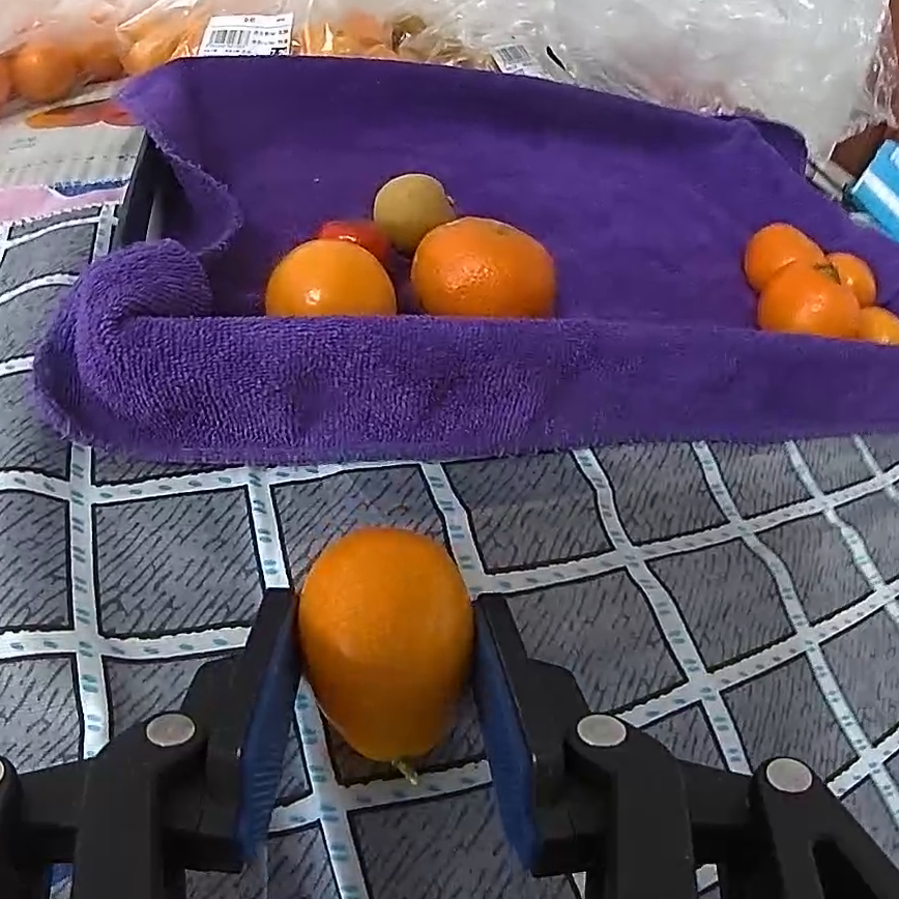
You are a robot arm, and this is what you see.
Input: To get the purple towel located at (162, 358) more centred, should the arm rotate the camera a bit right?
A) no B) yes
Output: A)
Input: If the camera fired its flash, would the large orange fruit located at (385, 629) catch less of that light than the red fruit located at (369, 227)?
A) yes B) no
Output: B)
